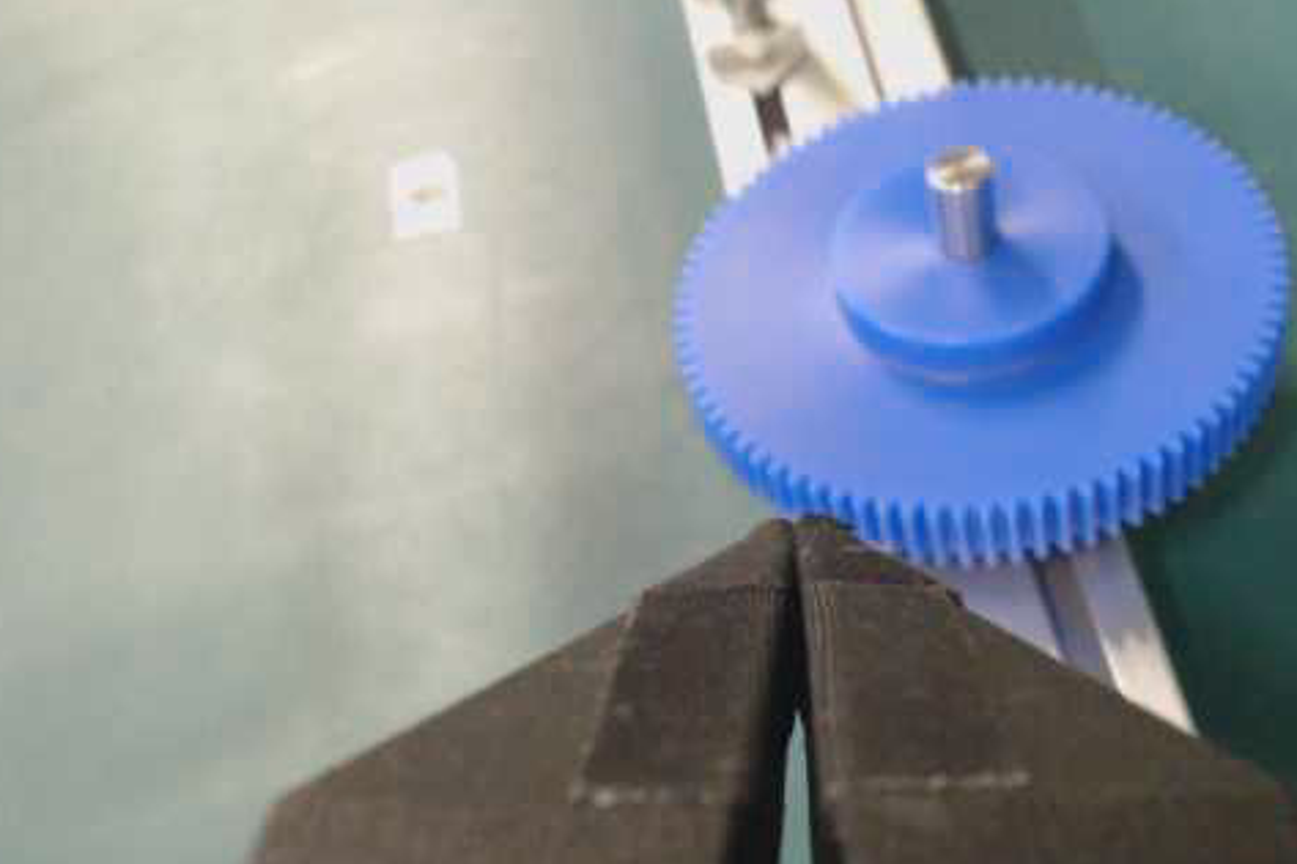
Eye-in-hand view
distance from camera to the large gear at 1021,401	33.2 cm
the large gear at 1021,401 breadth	11.8 cm
